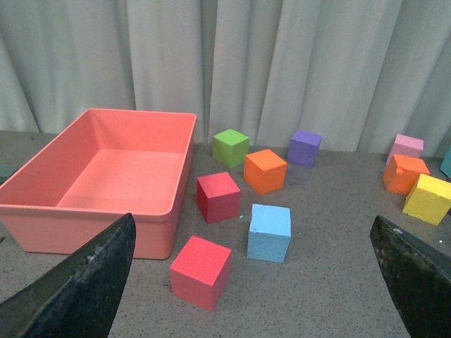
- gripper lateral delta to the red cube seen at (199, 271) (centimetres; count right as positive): -4.0
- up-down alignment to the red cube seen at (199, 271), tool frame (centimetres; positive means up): -20.7
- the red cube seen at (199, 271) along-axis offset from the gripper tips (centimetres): 16.0
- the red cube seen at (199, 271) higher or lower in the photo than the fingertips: lower
